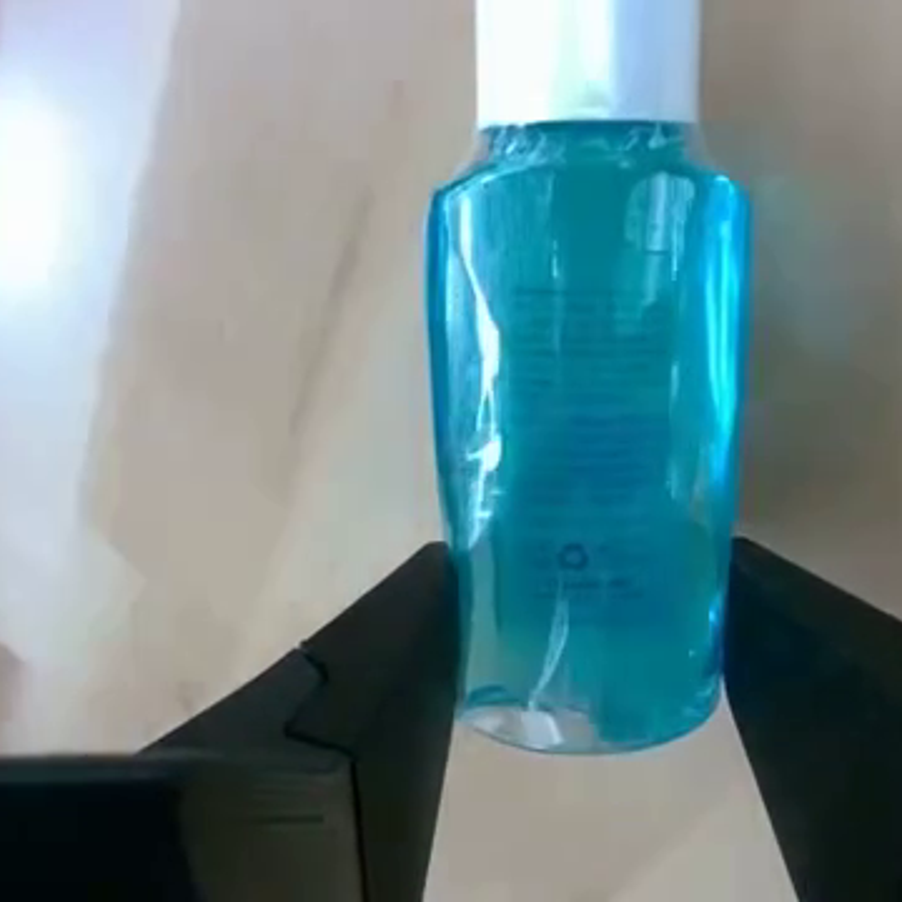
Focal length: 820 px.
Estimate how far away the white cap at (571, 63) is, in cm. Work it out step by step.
Actual size ~ 2.2 cm
Endpoints: (479, 63), (695, 63)
Size in the image = 695 - 479 = 216 px
Distance from the camera = focal length * actual size / size in the image = 820 * 2.2 / 216 = 8.4 cm
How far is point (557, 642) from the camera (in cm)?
9.2
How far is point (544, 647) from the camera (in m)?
0.09
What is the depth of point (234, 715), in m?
0.06
